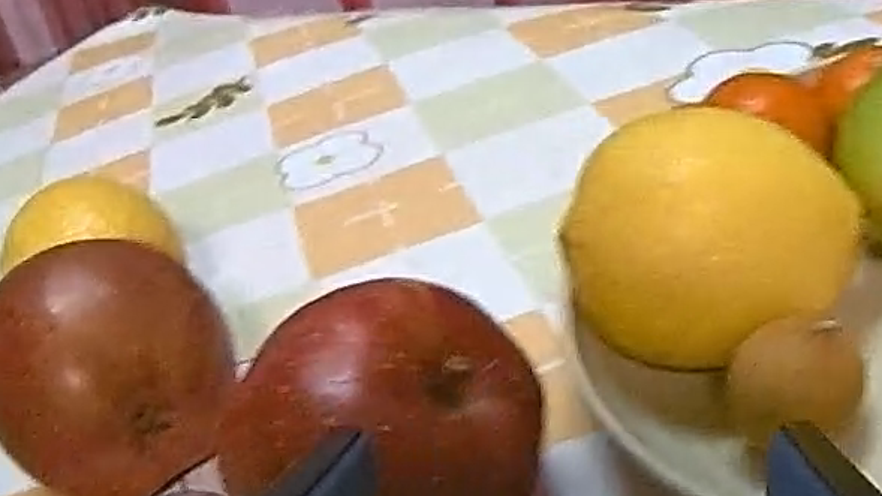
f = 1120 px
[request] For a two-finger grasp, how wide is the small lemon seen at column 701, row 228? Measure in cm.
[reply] 6.0 centimetres wide.
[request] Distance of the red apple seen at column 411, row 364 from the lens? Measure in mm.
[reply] I'd estimate 196 millimetres.
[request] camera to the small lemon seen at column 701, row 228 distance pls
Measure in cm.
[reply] 22.1 centimetres, roughly.
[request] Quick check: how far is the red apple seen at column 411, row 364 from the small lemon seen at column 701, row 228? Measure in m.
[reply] Around 0.064 metres, point to point.
